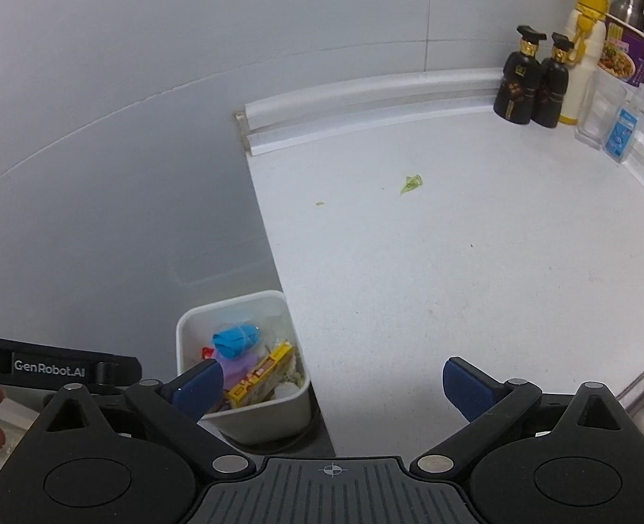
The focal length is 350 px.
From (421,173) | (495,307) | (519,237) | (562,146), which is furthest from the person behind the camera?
(562,146)

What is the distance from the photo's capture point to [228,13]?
0.985ft

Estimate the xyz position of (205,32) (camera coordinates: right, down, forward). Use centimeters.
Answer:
(-12.9, -25.2, 30.8)

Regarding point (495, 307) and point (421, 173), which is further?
point (421, 173)

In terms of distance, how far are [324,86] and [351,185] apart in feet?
0.595

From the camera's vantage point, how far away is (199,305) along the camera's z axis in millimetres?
618

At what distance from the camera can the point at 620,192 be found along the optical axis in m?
0.306

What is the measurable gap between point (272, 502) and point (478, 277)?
21.9cm

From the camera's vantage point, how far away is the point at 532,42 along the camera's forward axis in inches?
13.53

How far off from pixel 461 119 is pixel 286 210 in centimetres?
26.4

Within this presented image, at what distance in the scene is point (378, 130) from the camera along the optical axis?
1.164ft

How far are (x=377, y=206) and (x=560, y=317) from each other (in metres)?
0.165

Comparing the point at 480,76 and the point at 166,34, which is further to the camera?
the point at 480,76

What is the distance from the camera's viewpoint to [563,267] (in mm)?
233

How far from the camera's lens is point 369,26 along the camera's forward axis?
35.2 centimetres

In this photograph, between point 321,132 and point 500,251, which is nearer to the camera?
point 500,251

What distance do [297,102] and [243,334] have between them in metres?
0.387

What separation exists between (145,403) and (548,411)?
103mm

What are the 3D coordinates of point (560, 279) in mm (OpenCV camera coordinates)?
(184, 11, 226)

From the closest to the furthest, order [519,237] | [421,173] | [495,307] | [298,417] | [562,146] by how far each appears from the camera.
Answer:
[495,307] < [519,237] < [421,173] < [562,146] < [298,417]

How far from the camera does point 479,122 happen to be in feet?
1.250

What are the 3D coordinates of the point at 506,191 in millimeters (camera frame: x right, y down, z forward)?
(172, -67, 291)

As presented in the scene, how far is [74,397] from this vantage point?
6.9 centimetres
